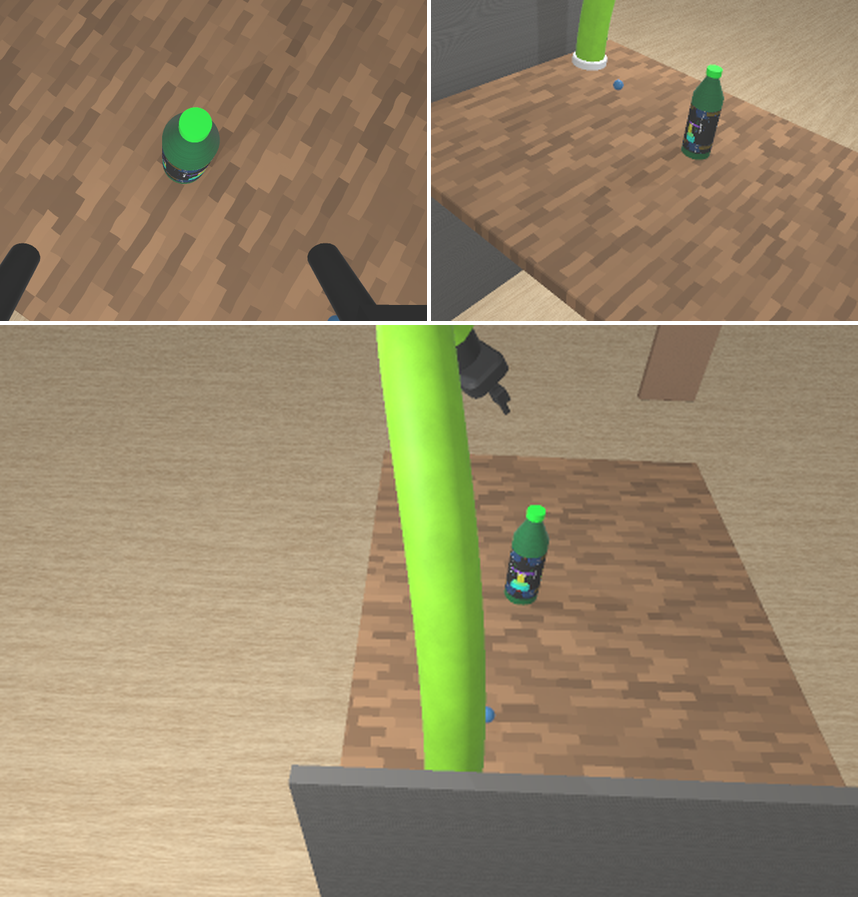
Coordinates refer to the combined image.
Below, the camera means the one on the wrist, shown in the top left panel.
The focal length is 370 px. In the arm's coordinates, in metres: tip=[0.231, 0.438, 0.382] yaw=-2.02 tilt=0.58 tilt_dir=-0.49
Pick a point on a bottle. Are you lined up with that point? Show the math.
Bottle: at (189, 145)
Going straight down, the gripper lands at: (165, 237)
Offset right in the image ≈ 0.023 m
Offset up in the image ≈ 0.089 m
Image right, in the arm's axes = (cos(yaw), sin(yaw)) = (cos(-2.02), sin(-2.02)) = (-0.434, -0.901)
Image up, in the arm's axes = (-sin(yaw), cos(yaw)) = (0.901, -0.434)
Move = offset right * image right + offset up * image up = 0.023 * (-0.434, -0.901) + 0.089 * (0.901, -0.434) = (0.070, -0.059) m
Target = tip + move = (0.231, 0.438) + (0.070, -0.059) = (0.301, 0.379) m
Length of the move = sqrt(0.070^2 + (-0.059)^2) = 0.092 m
Lined up (within 0.02 m)? 0.092 >= 0.02, so no
